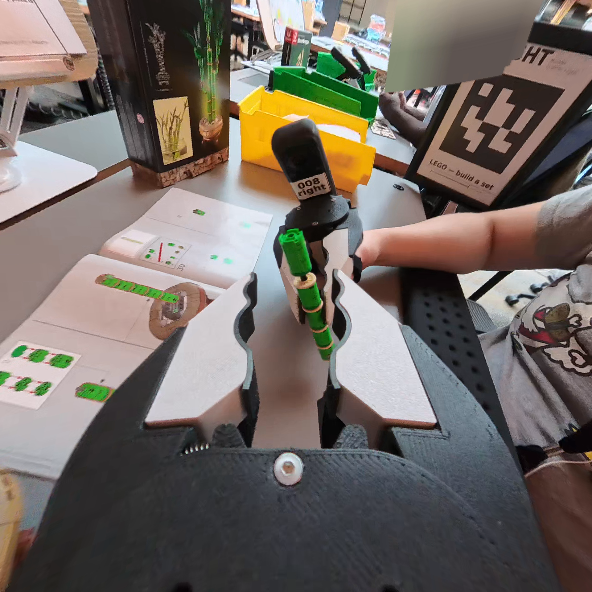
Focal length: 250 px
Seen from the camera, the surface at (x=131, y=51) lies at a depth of 29.0 cm.
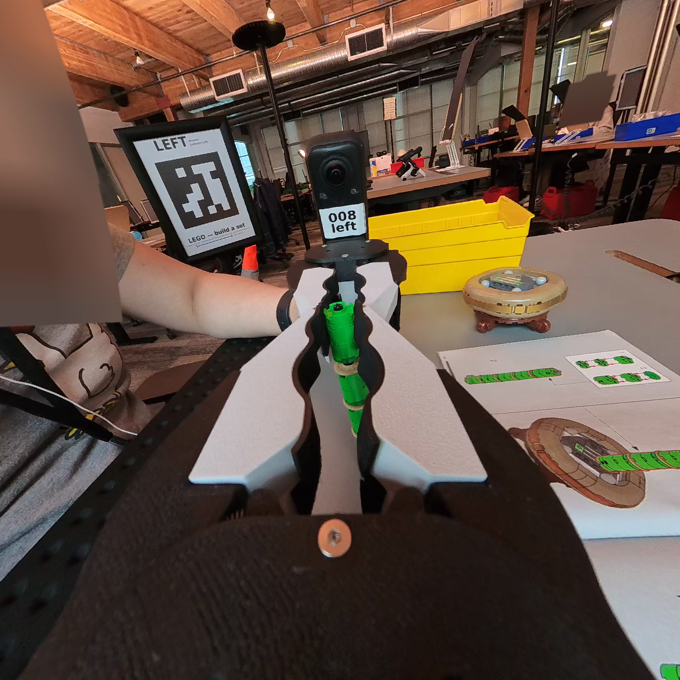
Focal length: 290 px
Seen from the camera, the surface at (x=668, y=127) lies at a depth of 190.8 cm.
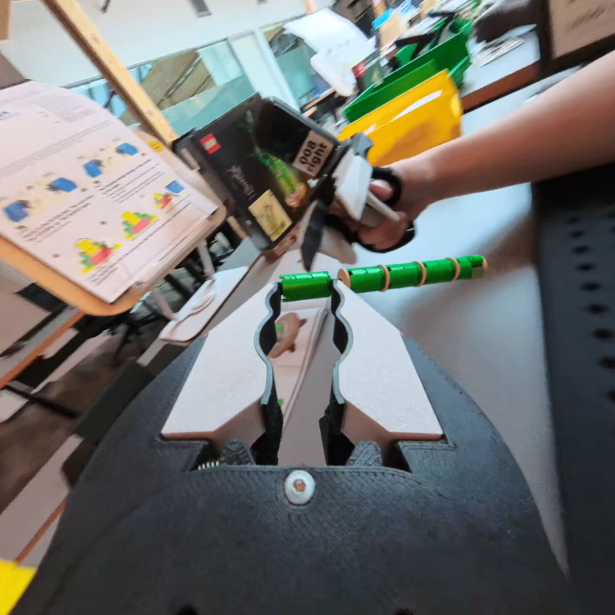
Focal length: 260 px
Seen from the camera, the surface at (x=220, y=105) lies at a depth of 495.7 cm.
